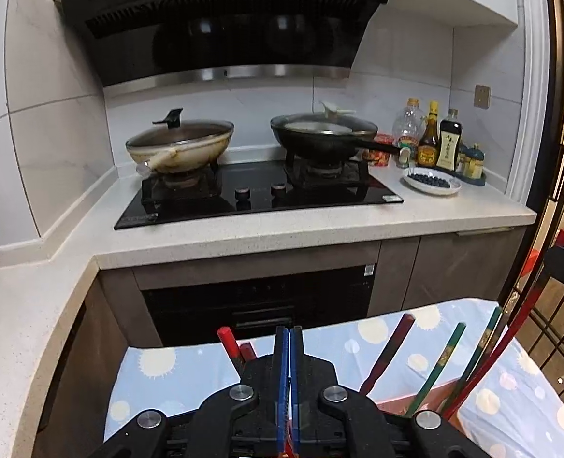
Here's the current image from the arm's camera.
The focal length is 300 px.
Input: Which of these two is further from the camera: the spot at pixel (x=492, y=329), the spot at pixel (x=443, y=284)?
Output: The spot at pixel (x=443, y=284).
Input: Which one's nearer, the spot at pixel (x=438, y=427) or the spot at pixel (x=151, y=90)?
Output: The spot at pixel (x=438, y=427).
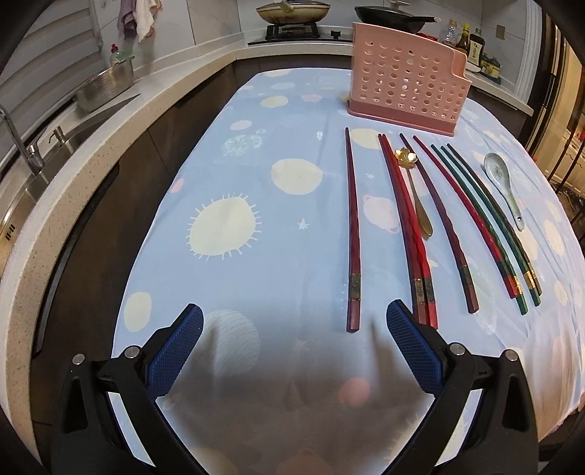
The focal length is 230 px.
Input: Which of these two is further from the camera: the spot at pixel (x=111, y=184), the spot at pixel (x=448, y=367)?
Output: The spot at pixel (x=111, y=184).
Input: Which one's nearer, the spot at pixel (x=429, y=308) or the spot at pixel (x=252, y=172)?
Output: The spot at pixel (x=429, y=308).
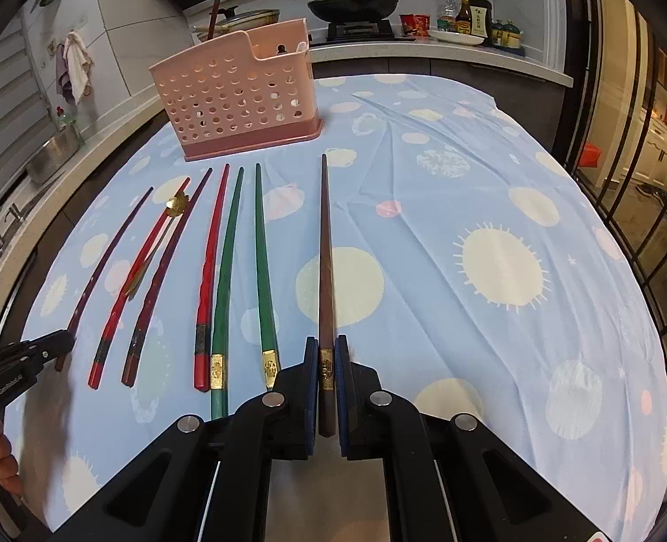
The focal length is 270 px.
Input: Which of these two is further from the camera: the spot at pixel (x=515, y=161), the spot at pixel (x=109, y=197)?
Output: The spot at pixel (x=109, y=197).
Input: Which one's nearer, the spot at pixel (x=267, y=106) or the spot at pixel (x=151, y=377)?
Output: The spot at pixel (x=151, y=377).
